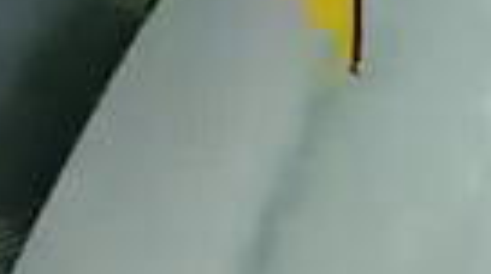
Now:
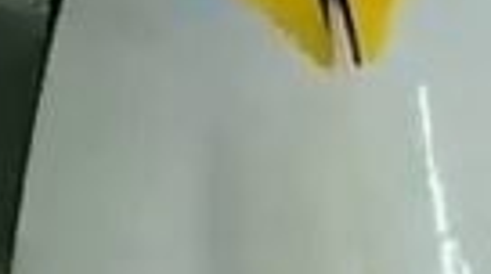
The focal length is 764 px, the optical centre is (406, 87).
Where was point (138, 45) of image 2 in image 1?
[215, 65]
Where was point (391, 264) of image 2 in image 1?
out of view
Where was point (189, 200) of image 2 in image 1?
[215, 222]
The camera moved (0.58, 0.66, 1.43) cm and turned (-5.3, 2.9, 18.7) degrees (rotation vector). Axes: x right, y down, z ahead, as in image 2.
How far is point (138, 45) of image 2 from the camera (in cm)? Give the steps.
In image 1: (215, 65)
Lens distortion: too large to triangulate
Depth ≈ 24.0 cm
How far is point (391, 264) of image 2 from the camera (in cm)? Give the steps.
In image 1: out of view, so can't triangulate
Depth ≈ 21.0 cm
